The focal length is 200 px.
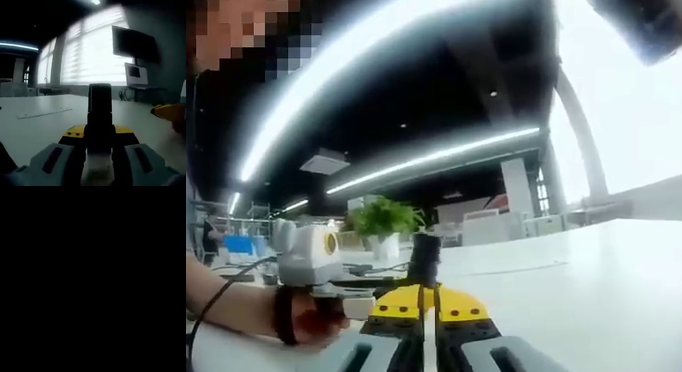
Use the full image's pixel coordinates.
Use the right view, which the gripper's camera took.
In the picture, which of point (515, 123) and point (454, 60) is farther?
point (515, 123)

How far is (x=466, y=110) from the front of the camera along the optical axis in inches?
124.28

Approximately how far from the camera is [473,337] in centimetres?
5.9

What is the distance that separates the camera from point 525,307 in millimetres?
208

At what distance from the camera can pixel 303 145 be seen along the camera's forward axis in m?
3.300

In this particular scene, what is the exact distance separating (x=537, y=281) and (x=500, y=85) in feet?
9.537

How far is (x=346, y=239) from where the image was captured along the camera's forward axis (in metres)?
3.374

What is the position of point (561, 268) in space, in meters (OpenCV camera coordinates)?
(0.265, 0.170, 0.323)

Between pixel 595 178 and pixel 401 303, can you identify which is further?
pixel 595 178

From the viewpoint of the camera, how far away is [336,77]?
2.079 metres

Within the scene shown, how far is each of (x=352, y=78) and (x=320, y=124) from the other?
115.6cm

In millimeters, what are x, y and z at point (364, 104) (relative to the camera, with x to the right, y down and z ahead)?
(-1063, -1265, 2721)

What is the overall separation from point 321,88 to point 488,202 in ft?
14.866

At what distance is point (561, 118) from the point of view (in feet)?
8.450

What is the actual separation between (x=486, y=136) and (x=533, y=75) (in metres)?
1.814

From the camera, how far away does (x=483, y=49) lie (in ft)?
6.248
